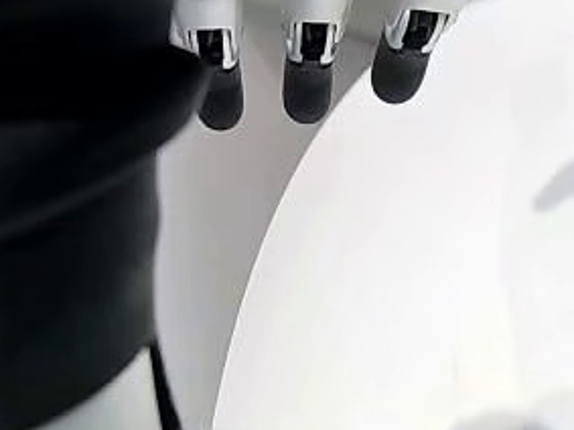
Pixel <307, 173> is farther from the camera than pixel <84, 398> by 0.42 metres.
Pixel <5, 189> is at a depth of 0.05 metres.
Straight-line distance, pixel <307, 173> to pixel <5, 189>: 0.43 metres.
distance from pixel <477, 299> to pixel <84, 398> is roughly 0.26 metres
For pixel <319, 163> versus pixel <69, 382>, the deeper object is pixel <319, 163>.
